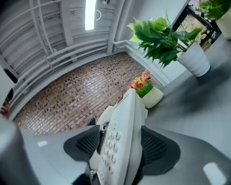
Is the point at (101, 54) set back farther from the camera than the point at (162, 46)? True or false?
True

From the camera's point of view, how much farther is the point at (139, 73) than the point at (79, 108) in feet?
About 2.6 feet

what is distance of the point at (96, 96) to the camera
Use feet.
About 4.5 feet

What depth would a depth sensor at the camera report for the point at (142, 82) in feet?
About 1.0 feet

Taking 10 feet as the threshold, is the point at (110, 74) beyond it from the camera? True or false?
False

